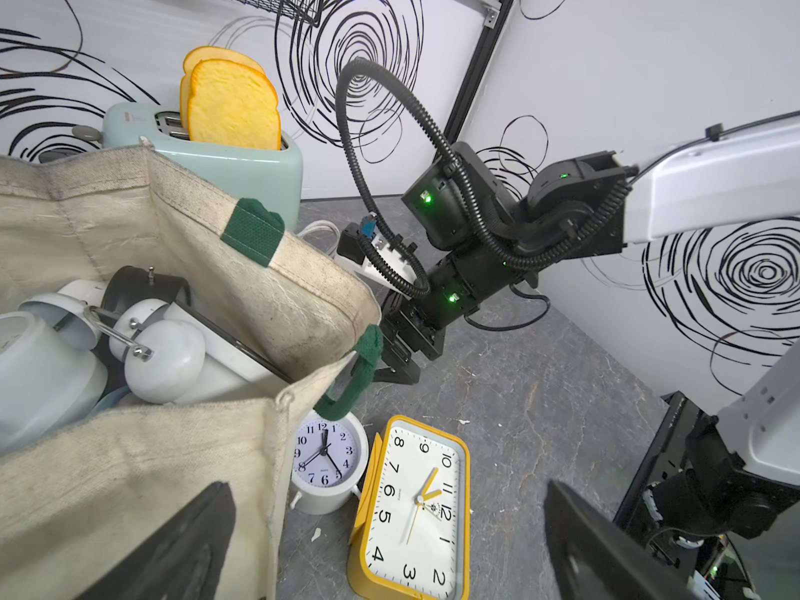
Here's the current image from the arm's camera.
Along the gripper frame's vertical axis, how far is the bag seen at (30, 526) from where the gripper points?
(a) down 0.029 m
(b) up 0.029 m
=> (a) down 0.029 m
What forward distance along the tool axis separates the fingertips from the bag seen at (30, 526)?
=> 0.009 m
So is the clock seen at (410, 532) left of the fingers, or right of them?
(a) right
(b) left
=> (a) right
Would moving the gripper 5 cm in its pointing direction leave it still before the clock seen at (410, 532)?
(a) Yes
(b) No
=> (a) Yes
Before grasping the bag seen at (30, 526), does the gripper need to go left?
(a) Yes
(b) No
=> (a) Yes
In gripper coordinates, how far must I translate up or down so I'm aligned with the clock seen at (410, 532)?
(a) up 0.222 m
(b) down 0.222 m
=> (b) down 0.222 m
